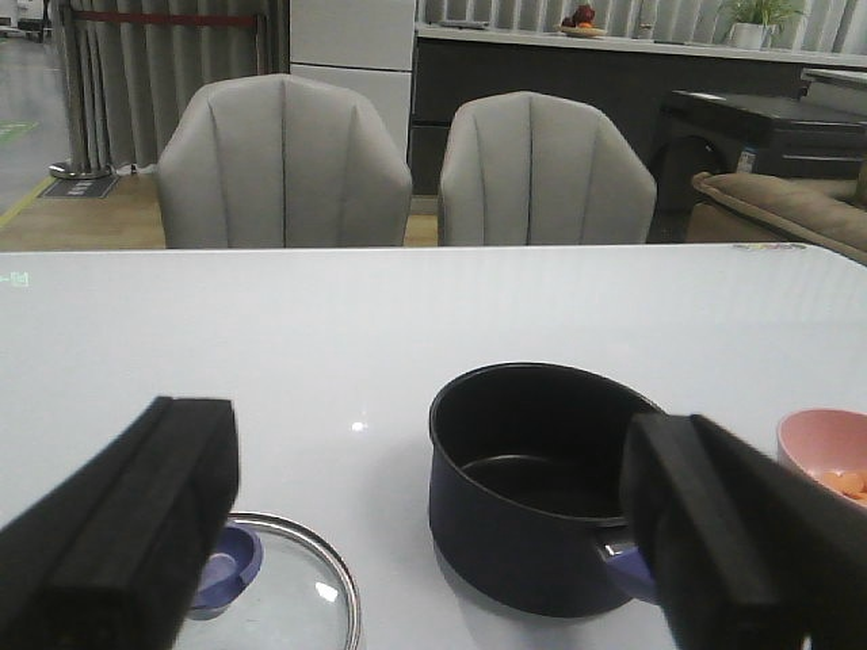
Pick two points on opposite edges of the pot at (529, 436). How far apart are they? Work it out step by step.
Real span ≈ 17.3 cm
Edges: (513, 605), (552, 365)
Apparent span = √((552 − 513)² + (605 − 365)²) = 243 px
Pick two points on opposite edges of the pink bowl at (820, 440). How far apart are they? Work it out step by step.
Real span ≈ 5.1 cm
Edges: (822, 409), (822, 473)
Apparent span = 473 − 409 = 64 px
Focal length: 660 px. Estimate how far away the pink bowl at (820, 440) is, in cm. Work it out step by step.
Depth = focal length × real span / apparent span = 660 × 5.1 / 64 = 52.6 cm
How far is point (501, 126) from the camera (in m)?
1.406
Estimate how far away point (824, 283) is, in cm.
98.6
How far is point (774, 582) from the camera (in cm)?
7.3
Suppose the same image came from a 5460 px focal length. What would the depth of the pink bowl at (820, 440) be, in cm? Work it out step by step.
Depth = focal length × real span / apparent span = 5460 × 5.1 / 64 = 435.1 cm
